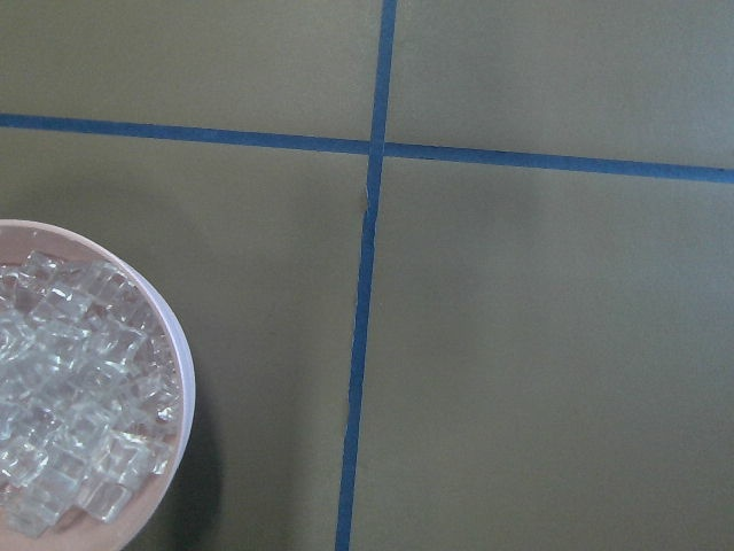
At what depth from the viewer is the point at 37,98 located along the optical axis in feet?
1.286

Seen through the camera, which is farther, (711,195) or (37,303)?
(711,195)

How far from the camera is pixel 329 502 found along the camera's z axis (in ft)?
1.235

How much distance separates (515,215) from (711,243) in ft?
0.464

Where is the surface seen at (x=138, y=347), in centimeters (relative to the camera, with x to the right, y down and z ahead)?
(-14.3, 4.6, 33.0)

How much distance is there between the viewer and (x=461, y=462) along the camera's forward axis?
1.234ft

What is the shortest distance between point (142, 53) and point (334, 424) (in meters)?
0.306

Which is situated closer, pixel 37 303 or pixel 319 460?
pixel 37 303

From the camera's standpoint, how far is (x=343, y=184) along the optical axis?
1.265ft

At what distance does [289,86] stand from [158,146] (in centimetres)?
10.5

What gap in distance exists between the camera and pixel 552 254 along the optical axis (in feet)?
1.249

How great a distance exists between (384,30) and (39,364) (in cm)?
32.4

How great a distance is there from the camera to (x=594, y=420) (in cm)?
37.6

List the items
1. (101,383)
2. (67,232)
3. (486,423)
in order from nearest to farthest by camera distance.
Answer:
(67,232)
(101,383)
(486,423)

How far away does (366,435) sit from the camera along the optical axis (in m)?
0.378

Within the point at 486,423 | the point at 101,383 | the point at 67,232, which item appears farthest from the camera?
the point at 486,423

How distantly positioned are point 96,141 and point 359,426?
0.283m

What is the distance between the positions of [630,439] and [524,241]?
0.518ft

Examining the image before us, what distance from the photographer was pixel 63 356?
1.072ft

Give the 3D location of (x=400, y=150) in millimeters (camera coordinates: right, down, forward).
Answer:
(24, -89, 386)

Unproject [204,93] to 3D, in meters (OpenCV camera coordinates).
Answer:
(-0.120, -0.132, 0.390)

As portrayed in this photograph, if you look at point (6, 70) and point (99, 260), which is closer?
point (99, 260)

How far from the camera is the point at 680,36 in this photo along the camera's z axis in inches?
15.17
